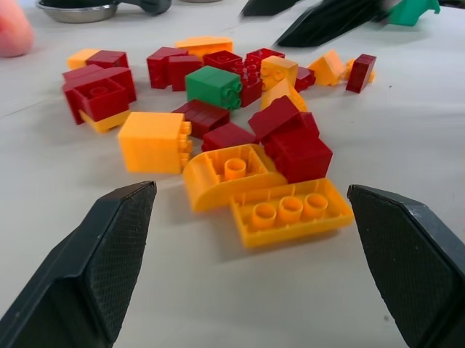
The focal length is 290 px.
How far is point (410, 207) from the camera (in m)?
0.073
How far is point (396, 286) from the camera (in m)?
0.074
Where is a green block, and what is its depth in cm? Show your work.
Location: (211, 85)
Edges: (186, 81), (239, 92)
Size in the image = √((239 - 186)² + (92 - 81)²) = 54 px
Real size ≈ 4.7 cm
Distance from the camera = focal length · real size / size in the image = 290 · 4.7 / 54 = 25.2 cm
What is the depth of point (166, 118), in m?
0.195
